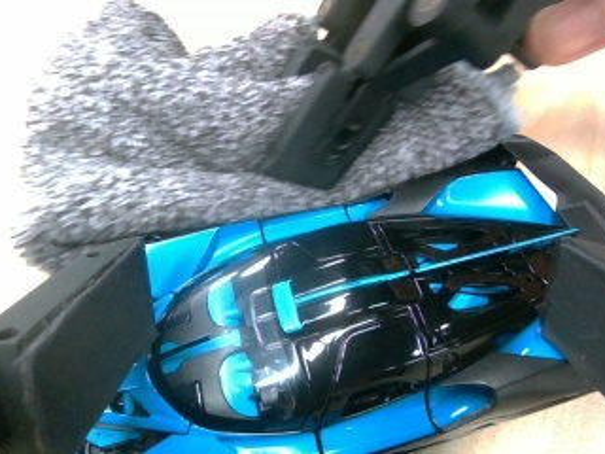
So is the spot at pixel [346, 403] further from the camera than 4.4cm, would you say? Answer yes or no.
Yes

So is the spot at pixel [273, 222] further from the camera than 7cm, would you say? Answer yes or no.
Yes

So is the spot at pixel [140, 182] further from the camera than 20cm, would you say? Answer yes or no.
No

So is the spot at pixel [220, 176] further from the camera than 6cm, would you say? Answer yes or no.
Yes

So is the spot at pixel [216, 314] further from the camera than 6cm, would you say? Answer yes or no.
Yes

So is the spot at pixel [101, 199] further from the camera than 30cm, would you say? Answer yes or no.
No

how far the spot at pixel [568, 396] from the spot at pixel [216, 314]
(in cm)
Approx. 8.1cm

